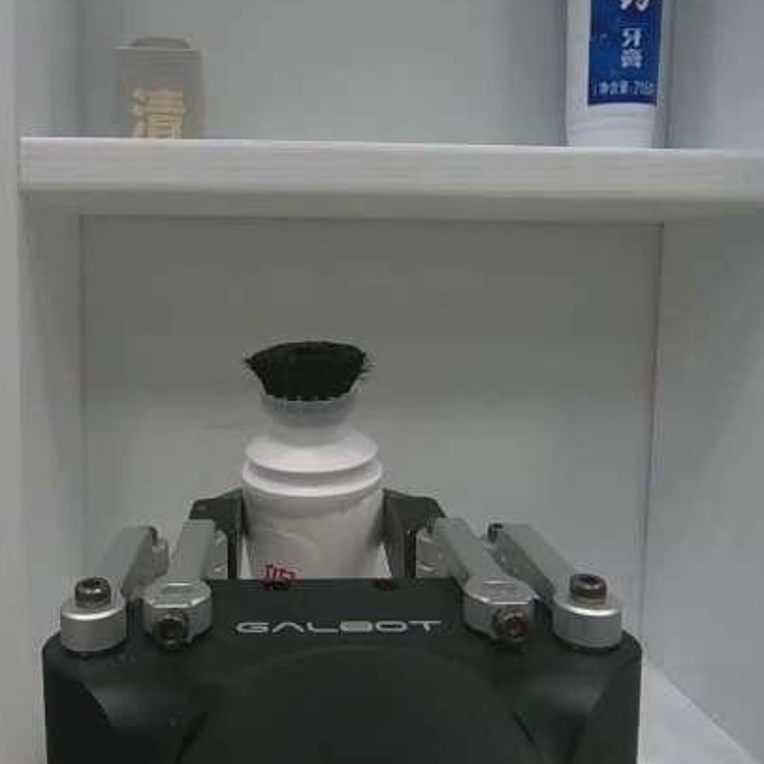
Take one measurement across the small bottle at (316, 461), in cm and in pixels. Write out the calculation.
True span ≈ 3.7 cm
Endpoints: (247, 461), (377, 461)
Apparent span = 377 − 247 = 130 px
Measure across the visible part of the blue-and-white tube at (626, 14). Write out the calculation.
True span ≈ 3.4 cm
Endpoints: (569, 14), (661, 15)
Apparent span = √((661 − 569)² + (15 − 14)²) = 92 px
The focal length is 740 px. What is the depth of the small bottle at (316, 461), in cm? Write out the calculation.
Distance from the camera = focal length × true span / apparent span = 740 × 3.7 / 130 = 21.1 cm
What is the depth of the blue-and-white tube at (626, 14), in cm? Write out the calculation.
Distance from the camera = focal length × true span / apparent span = 740 × 3.4 / 92 = 27.3 cm
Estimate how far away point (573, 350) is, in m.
0.347
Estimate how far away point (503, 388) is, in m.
0.347
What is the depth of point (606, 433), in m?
0.351
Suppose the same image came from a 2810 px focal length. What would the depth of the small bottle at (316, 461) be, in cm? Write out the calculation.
Distance from the camera = focal length × true span / apparent span = 2810 × 3.7 / 130 = 80.0 cm
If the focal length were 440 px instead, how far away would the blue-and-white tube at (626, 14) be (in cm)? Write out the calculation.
Distance from the camera = focal length × true span / apparent span = 440 × 3.4 / 92 = 16.3 cm
